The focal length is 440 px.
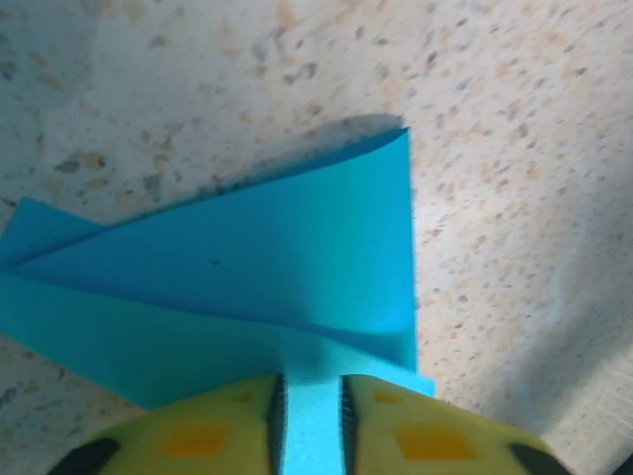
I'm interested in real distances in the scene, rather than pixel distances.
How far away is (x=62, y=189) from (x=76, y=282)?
0.56 inches

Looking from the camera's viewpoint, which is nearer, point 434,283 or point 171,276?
point 171,276

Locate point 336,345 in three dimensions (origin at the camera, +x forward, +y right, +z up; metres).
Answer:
(0.101, 0.005, -0.025)

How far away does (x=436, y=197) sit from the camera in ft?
0.360

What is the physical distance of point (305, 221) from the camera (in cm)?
8.4

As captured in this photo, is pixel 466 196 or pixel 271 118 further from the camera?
pixel 466 196

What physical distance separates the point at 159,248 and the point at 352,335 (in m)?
0.054

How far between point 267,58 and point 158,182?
1.05 inches

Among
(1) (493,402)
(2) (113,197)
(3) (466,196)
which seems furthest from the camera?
(1) (493,402)

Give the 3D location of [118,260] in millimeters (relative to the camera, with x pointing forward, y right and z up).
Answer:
(67, -31, -4)

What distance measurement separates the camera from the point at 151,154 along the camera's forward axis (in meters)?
0.066

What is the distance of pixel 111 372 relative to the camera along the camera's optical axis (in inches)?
2.87

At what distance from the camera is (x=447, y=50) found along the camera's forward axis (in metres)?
0.093

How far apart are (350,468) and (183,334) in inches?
1.51

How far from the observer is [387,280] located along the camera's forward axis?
0.105 m

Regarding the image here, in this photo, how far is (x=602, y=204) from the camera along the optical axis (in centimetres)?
17.2

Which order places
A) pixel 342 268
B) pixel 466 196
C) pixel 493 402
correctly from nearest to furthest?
pixel 342 268
pixel 466 196
pixel 493 402

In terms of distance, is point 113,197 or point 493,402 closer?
point 113,197

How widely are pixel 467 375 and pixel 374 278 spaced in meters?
0.080

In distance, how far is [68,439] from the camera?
7.5cm

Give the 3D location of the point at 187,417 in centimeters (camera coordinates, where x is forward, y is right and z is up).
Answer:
(7.0, -2.1, -2.9)

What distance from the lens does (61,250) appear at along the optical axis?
6.2cm

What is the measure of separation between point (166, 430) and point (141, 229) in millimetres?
31
